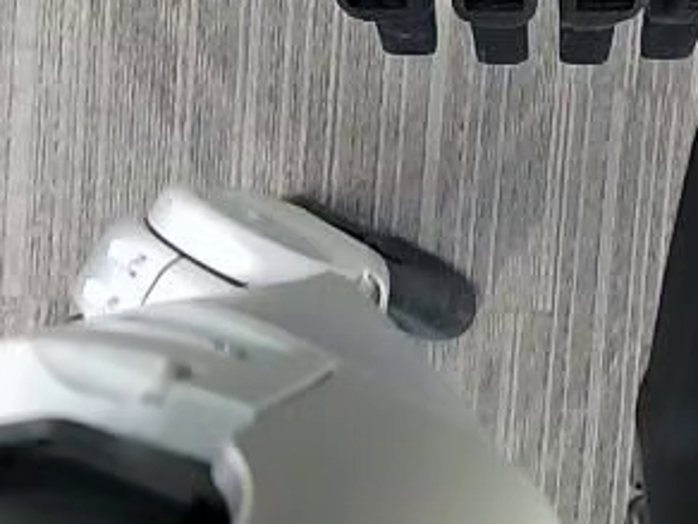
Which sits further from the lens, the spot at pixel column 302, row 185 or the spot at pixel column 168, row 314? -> the spot at pixel column 302, row 185
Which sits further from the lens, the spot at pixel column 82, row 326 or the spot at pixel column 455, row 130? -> the spot at pixel column 455, row 130
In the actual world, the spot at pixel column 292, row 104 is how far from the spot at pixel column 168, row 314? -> 0.512 metres
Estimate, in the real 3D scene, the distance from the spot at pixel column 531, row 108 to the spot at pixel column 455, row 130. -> 0.071 metres
